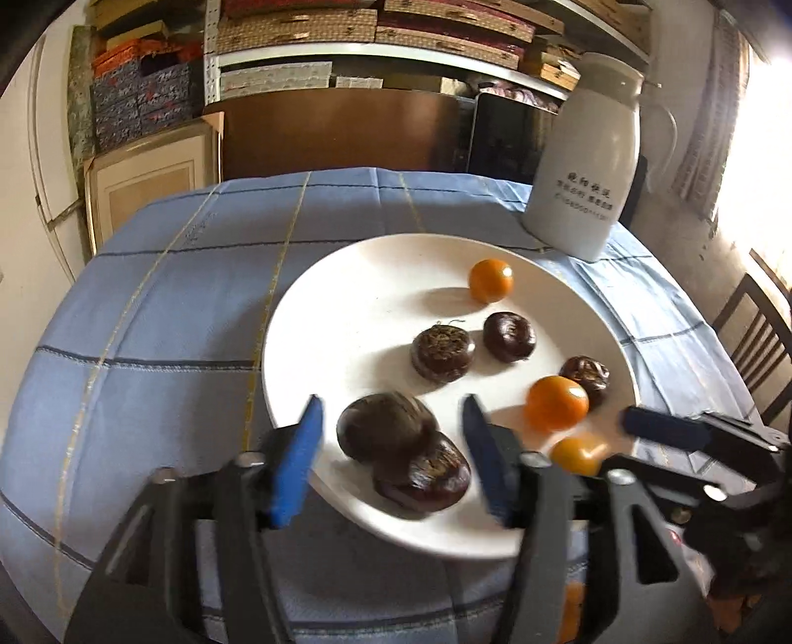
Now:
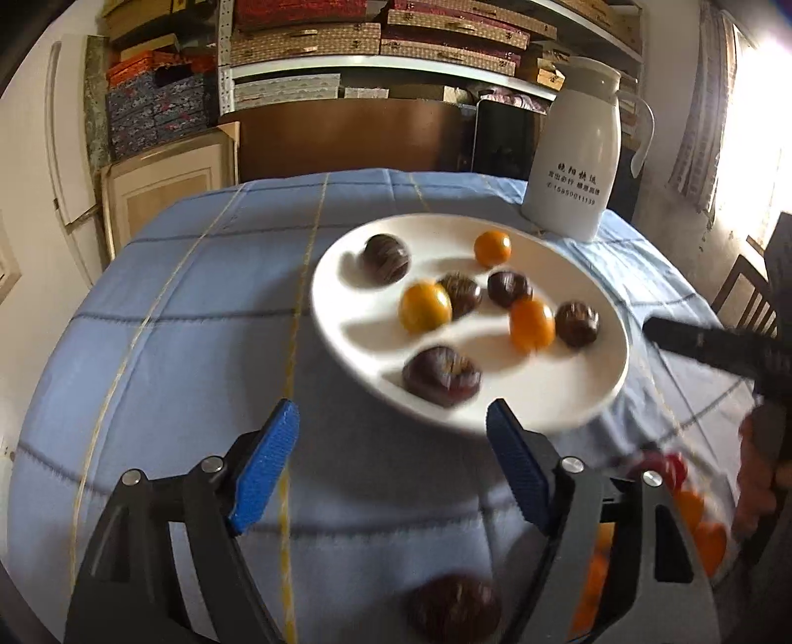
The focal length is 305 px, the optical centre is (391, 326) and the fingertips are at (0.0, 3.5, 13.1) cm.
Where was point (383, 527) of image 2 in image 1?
[349, 625]
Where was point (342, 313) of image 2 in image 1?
[305, 368]
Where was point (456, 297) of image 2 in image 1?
[445, 358]
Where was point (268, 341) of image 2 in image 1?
[223, 401]
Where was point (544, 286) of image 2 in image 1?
[547, 326]
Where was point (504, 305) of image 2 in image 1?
[503, 359]
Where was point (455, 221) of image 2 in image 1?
[449, 243]
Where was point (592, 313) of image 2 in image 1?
[602, 371]
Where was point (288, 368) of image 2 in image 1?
[244, 440]
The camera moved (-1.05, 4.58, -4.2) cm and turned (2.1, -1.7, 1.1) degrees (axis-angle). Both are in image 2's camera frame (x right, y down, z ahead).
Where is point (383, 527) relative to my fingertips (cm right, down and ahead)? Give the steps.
In image 1: (349, 625)
Lens distortion: too large to triangulate
Depth by eye ≈ 12.9 cm
Right of the camera ≈ -0.4 cm
Down from the camera ≈ 10.1 cm
From the fingertips = (right, down, depth) - fingertips = (-0.4, 10.1, 12.9) - (0.0, 3.5, 13.1) = (-0.4, 6.6, -0.2) cm
Is that point where the fingertips would close? no
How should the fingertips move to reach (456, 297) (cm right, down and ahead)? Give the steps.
In image 1: (445, 358)
Lens distortion: small
With the camera's turn undone = (445, 358) rotated by (-2.1, 1.7, -1.1) degrees = (455, 368)
Parallax in y = 368 - 297 = 71 px
Pixels from centre = 368 - 326 = 42 px
Depth = (focal length × move down - pixels from centre × move ahead) / parallax = (305 × 4.58 - 42 × (-4.2)) / 71 = (1396.9 - (-176.4)) / 71 = 1573.3 / 71 = 22.2 cm
Right of the camera = (x - centre x) × depth / focal length = (456 - 391) × 22.2 / 305 = 4.7 cm
Down from the camera = (y - centre y) × depth / focal length = (297 - 326) × 22.2 / 305 = -2.1 cm
From the fingertips = (right, down, depth) - fingertips = (4.7, -2.1, 22.2) - (0.0, 3.5, 13.1) = (4.7, -5.6, 9.1) cm
Is that point where the fingertips would close? no
